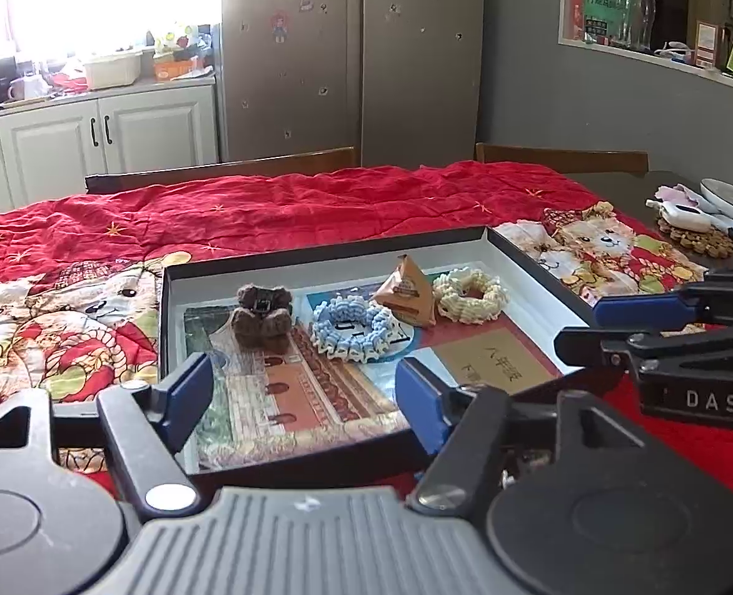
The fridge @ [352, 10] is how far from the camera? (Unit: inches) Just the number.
49.2

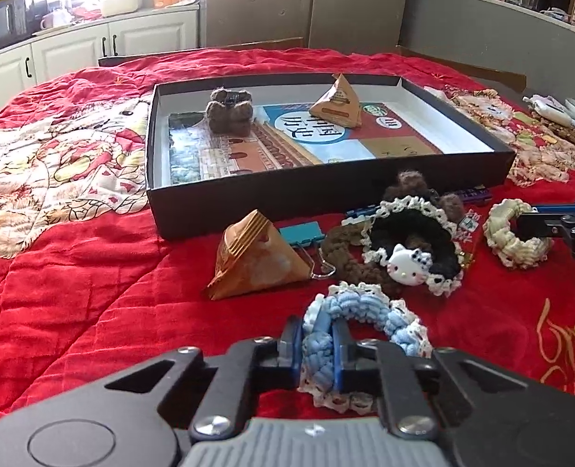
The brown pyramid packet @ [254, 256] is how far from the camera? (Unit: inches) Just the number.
6.8

